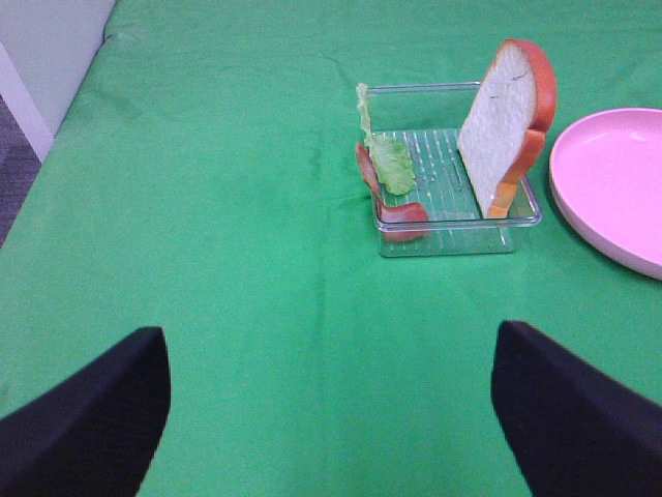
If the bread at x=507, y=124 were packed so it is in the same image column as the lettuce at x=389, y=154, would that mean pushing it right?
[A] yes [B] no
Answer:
B
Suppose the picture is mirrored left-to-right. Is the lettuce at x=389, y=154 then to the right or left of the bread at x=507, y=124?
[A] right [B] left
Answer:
A
